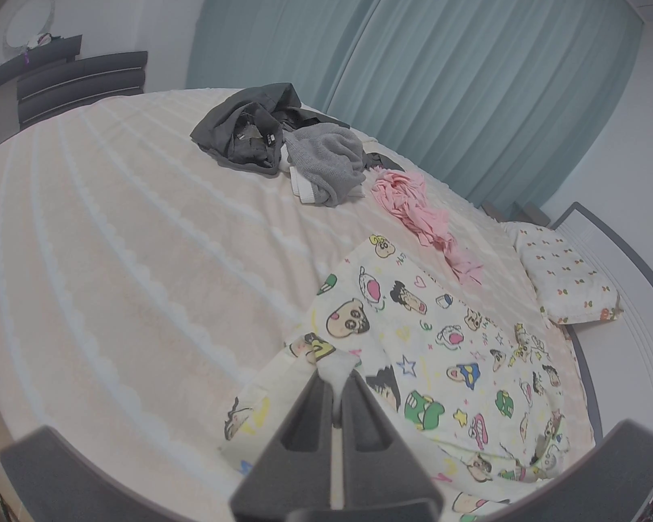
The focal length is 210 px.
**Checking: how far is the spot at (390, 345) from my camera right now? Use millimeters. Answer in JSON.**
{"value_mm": 220}

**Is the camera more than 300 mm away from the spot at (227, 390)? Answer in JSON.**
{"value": false}

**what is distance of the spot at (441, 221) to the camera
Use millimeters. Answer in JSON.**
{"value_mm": 425}

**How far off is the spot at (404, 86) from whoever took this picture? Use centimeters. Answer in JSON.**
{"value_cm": 103.1}

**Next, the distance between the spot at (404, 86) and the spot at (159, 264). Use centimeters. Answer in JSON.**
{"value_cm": 154.6}

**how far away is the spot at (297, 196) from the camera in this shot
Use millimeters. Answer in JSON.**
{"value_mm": 352}

